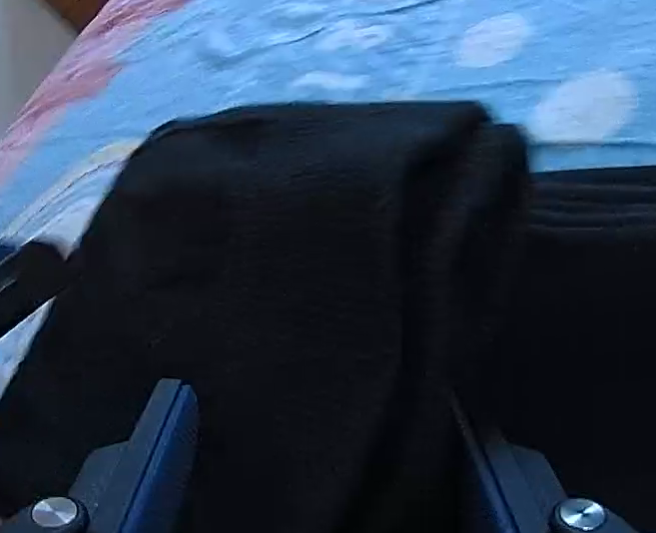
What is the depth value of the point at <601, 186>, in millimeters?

134

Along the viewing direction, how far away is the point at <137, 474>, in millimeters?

85

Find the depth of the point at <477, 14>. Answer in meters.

0.217

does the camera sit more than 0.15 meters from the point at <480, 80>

Yes.

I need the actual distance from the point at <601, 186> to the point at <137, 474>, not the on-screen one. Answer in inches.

4.6

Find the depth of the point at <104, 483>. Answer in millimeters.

83

